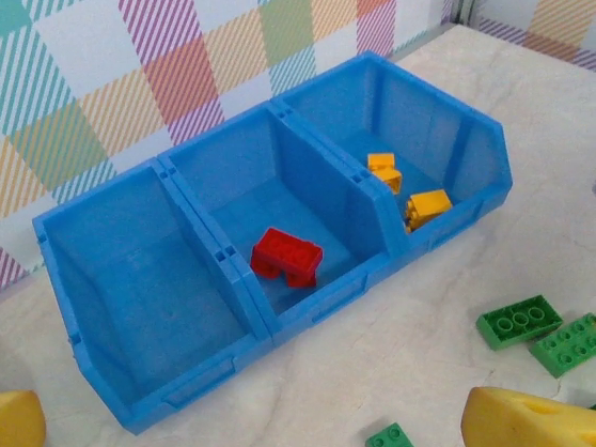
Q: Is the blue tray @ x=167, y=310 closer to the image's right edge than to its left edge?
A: No
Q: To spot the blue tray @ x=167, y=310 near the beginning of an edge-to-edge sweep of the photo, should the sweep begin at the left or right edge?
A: Left
